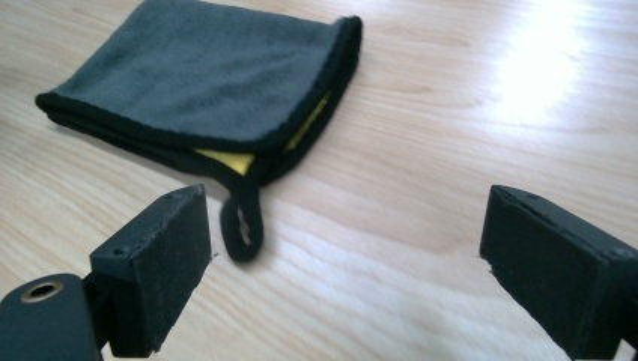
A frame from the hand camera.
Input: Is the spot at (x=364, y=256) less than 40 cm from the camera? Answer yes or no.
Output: yes
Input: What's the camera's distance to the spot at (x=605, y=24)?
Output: roughly 23.1 cm
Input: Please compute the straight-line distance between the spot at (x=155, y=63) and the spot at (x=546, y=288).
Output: roughly 27.6 cm
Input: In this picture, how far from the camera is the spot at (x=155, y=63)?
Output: roughly 25.1 cm
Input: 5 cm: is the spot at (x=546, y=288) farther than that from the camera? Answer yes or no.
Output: yes
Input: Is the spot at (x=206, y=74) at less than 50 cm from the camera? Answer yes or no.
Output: yes
